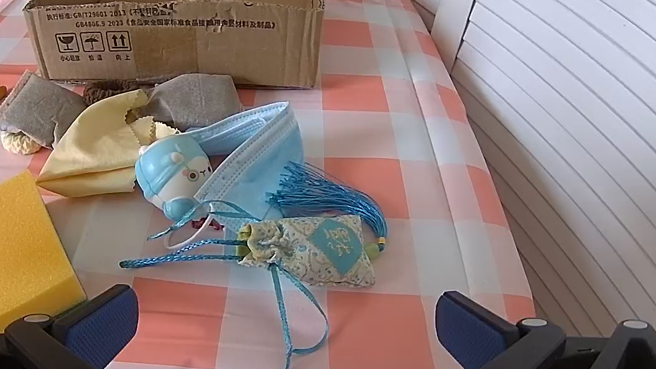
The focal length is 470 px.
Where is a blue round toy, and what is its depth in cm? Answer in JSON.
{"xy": [174, 178], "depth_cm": 25.9}
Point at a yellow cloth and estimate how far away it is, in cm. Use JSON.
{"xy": [99, 150], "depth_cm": 28.3}
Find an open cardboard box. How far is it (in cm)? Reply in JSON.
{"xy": [186, 20], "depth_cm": 33.2}
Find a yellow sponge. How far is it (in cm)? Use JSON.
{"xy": [9, 241], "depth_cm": 22.0}
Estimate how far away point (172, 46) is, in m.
0.349
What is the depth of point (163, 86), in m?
0.347
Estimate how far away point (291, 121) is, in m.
0.286
